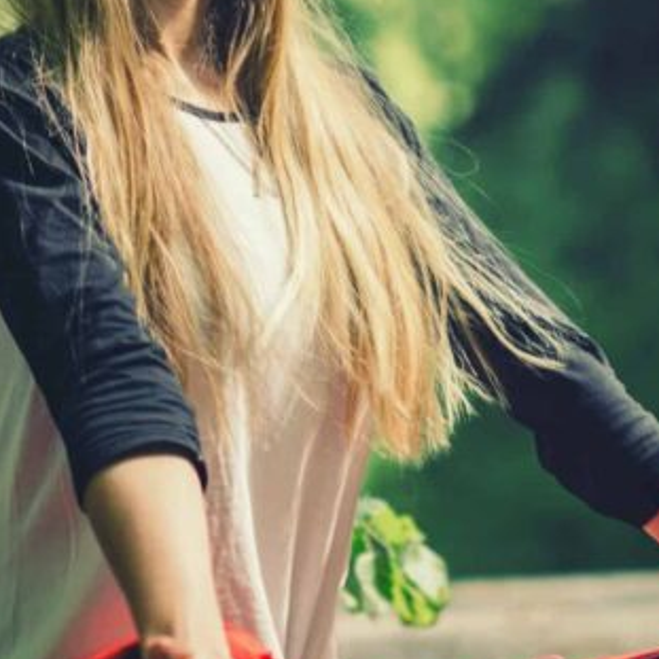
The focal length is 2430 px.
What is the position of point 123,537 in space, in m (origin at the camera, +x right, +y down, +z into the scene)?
(-0.21, 0.21, 2.46)

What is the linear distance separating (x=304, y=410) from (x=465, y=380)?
32cm

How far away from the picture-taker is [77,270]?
269cm

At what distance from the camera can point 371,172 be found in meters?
3.15

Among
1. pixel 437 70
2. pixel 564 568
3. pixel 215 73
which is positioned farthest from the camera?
pixel 437 70

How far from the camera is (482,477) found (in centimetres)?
1837

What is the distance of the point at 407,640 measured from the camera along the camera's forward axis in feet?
24.9

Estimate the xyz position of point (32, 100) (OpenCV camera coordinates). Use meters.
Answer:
(-0.35, -0.27, 2.84)

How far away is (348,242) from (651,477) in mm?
512

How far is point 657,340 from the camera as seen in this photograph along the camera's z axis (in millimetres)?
17783

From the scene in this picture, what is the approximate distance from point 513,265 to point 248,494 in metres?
0.59

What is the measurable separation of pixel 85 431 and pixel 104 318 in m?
0.15

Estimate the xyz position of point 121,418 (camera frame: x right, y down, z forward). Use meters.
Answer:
(-0.21, 0.09, 2.54)

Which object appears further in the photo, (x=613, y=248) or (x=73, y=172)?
(x=613, y=248)

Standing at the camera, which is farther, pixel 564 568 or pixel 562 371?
pixel 564 568

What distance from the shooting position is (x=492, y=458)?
18701 mm

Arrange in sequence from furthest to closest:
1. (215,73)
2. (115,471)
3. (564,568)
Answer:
1. (564,568)
2. (215,73)
3. (115,471)

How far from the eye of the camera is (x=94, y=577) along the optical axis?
2.76 m

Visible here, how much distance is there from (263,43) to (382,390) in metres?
0.49

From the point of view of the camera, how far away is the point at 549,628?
25.3 ft

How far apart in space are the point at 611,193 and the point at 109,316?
1626 centimetres

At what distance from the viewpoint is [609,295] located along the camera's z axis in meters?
18.8

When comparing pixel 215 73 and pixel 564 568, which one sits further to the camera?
pixel 564 568
